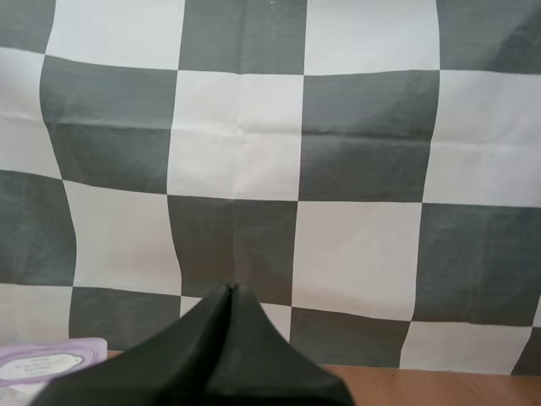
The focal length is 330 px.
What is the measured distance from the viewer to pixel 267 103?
0.389m

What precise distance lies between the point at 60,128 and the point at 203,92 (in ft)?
0.598

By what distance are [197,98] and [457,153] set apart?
0.319 meters

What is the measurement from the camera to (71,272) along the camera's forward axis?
456mm

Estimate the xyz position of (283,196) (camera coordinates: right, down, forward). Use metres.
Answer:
(0.013, -0.012, 0.391)

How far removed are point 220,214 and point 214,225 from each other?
17mm

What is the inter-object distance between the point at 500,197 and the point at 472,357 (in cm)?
22.3

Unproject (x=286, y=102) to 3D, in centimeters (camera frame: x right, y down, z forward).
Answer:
(1.7, -12.2, 38.7)

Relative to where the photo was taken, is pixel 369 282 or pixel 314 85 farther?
pixel 369 282

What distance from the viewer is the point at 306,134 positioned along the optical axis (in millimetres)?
384

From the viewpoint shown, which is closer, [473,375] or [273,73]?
[273,73]

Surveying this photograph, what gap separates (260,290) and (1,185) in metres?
0.378

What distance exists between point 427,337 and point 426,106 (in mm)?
299

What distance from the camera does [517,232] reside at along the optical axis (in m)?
0.401

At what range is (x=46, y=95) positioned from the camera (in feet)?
1.288

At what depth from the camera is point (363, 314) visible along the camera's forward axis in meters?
0.431

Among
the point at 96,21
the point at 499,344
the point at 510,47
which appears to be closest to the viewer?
the point at 510,47

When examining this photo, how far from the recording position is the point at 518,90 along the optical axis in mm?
379

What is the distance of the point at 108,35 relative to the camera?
398 mm

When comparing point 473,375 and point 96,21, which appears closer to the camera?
point 96,21

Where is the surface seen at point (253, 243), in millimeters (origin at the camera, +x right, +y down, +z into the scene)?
(-24, 46, 408)

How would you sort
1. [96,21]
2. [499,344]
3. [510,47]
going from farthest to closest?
[499,344]
[96,21]
[510,47]

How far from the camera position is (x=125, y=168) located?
39.7 cm
